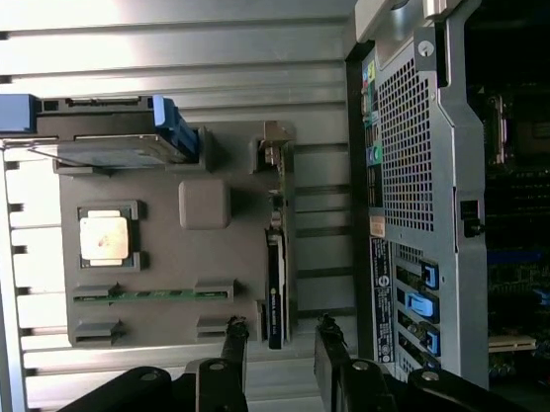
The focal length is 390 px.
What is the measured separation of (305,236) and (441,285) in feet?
0.535

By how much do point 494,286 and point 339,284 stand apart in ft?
0.474

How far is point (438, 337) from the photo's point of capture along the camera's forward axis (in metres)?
0.233

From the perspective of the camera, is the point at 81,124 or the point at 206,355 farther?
the point at 206,355

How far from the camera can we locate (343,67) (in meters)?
0.374

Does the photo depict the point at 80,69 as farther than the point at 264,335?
Yes

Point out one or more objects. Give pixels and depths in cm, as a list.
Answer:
- gpu [276, 294]: 29.4 cm
- narrow green RAM stick [150, 294]: 34.6 cm
- square processor [105, 236]: 34.3 cm
- hard drive [97, 136]: 21.2 cm
- tray [175, 263]: 36.2 cm

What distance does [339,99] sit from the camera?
14.75 inches

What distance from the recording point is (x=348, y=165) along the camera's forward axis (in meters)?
0.375

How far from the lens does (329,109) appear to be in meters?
0.374

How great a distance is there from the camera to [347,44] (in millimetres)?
352

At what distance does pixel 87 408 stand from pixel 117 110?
0.557ft

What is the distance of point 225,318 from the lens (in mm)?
361

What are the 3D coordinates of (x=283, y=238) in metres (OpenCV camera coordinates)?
(0.006, 0.025, 0.294)

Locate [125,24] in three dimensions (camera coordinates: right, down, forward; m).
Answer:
(-0.140, -0.170, 0.363)

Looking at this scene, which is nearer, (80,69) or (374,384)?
(374,384)

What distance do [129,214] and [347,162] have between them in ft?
0.686

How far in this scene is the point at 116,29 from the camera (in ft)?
1.193
